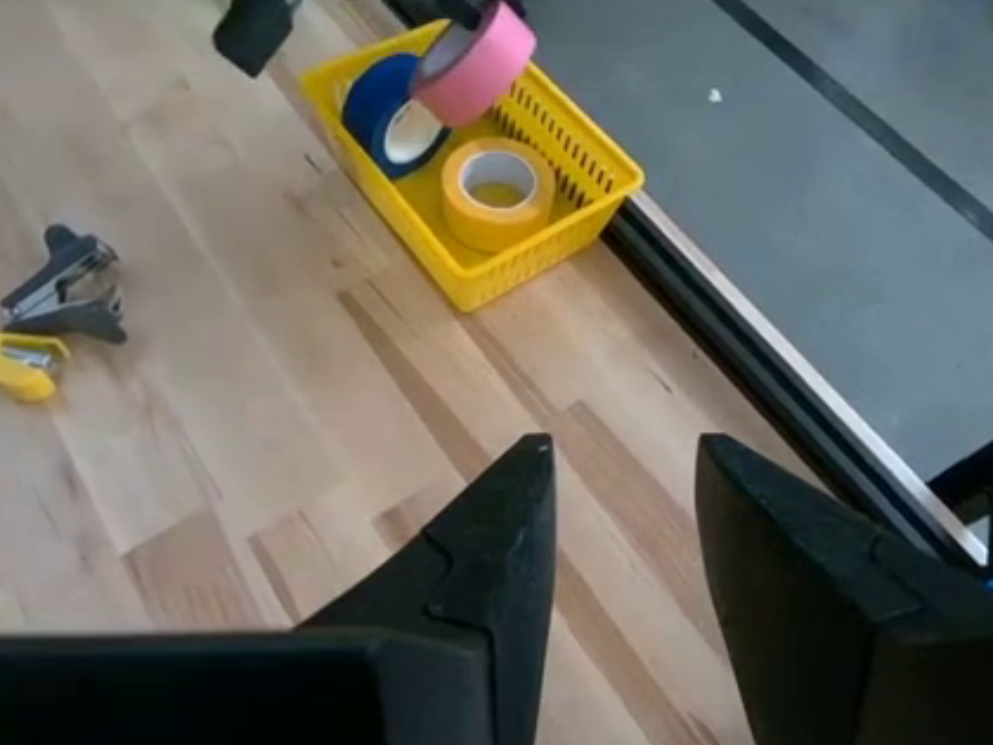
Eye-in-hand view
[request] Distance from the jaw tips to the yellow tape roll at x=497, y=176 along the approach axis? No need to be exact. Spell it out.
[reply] thirty-three centimetres
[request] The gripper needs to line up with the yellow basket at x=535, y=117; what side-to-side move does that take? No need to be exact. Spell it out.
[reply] three centimetres to the left
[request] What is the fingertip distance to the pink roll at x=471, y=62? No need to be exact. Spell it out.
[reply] twenty-seven centimetres
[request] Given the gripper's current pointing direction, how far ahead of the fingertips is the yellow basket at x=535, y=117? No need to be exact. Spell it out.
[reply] thirty-four centimetres
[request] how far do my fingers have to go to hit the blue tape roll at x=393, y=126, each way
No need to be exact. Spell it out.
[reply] ten centimetres to the left; two centimetres up; thirty-one centimetres forward
